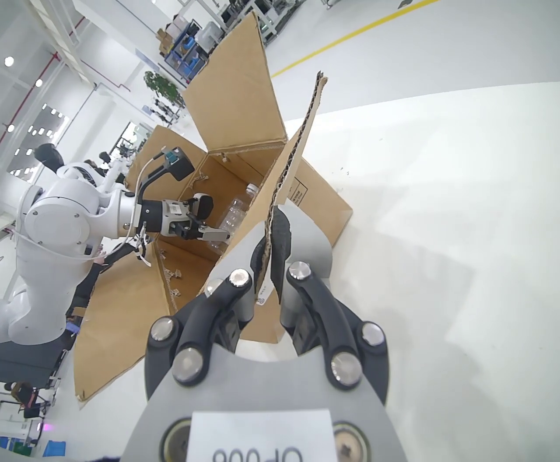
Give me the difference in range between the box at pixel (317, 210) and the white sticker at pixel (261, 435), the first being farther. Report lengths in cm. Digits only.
21.6
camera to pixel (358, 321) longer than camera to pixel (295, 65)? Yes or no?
no
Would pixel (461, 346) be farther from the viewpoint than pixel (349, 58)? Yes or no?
no
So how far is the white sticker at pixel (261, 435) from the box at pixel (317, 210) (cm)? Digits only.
23.2
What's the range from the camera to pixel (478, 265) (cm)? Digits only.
18.8
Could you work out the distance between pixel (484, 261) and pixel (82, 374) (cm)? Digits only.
43.3
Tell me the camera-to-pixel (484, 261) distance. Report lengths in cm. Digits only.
18.6
